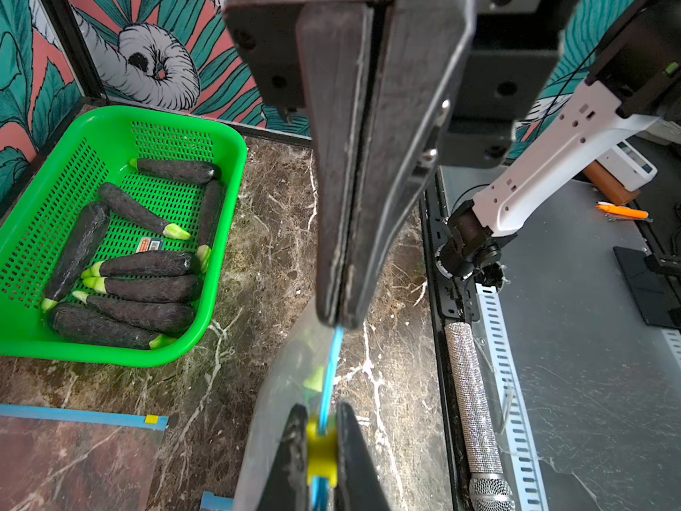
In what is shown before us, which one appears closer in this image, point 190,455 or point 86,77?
point 190,455

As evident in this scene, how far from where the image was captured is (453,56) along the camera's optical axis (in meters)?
0.074

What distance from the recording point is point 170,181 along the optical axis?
563 mm

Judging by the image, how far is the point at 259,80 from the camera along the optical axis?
0.106 metres

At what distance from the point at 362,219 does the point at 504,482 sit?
47.2cm

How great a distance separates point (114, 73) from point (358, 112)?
33.08 inches

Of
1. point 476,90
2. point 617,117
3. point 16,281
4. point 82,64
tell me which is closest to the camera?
point 476,90

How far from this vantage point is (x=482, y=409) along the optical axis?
454mm

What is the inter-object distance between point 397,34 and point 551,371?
623mm

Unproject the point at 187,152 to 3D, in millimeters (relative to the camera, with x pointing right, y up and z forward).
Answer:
(-280, 177, 554)

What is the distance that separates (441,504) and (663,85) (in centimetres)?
47.7

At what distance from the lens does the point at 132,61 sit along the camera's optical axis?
628 mm

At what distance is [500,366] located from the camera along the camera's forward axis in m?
0.531

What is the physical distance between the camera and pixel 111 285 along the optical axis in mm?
427

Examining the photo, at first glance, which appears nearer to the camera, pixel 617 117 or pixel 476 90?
pixel 476 90

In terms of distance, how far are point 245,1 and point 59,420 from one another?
1.636 feet

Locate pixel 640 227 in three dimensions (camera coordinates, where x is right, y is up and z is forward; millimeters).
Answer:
(704, 64, 780)

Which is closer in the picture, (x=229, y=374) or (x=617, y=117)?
(x=617, y=117)

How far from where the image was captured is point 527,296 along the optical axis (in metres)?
0.611

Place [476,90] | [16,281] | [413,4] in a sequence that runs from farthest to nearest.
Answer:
1. [16,281]
2. [476,90]
3. [413,4]

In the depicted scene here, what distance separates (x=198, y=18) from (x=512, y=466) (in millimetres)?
859

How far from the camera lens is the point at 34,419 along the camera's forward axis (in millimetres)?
368

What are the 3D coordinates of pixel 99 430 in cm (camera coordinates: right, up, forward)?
(-29.5, -19.9, 37.7)
